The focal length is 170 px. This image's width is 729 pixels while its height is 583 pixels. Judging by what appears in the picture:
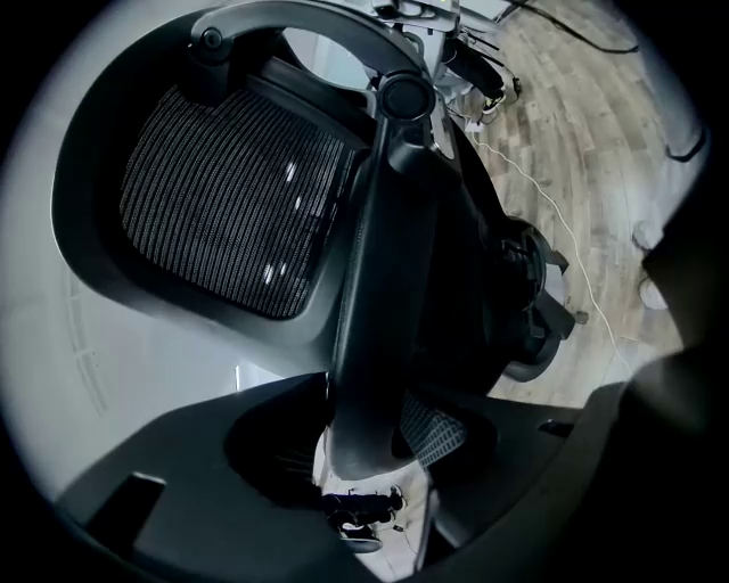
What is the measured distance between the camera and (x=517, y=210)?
764 mm

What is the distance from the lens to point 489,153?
959 millimetres
